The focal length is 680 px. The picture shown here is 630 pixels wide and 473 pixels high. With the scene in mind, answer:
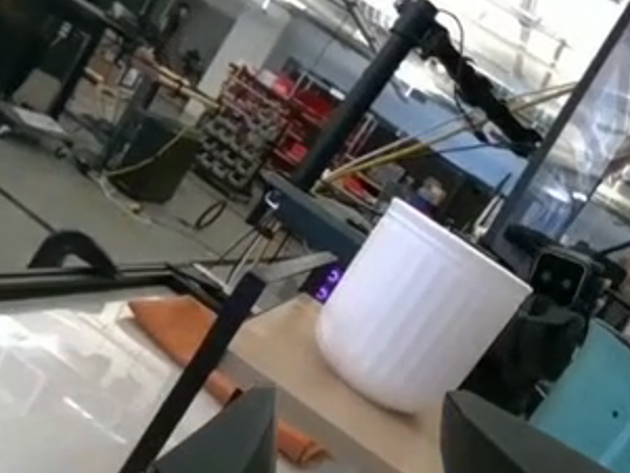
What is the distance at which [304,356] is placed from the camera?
1.108 ft

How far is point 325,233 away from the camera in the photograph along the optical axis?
926 millimetres

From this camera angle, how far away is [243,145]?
3681 millimetres

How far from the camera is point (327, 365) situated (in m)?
0.348

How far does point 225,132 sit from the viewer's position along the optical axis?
12.095 ft

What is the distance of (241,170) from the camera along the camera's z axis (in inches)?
144.39

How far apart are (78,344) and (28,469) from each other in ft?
0.515

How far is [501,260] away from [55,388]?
409 millimetres

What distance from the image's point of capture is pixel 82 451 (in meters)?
0.403

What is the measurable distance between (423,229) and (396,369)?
7.1cm

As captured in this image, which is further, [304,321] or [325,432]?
[304,321]

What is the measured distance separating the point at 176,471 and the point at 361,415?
24.5 cm

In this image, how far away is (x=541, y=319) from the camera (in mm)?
528

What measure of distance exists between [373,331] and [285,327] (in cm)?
5.2

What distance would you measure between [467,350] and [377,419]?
0.060 metres

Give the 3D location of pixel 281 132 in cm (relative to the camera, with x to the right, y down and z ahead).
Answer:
(-18.2, -54.6, 368.8)

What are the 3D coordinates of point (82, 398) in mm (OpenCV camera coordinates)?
(-158, 110, 449)

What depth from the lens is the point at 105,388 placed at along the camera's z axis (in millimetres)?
475

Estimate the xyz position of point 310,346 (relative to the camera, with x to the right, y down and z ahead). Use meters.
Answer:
(-0.002, 0.059, 0.359)
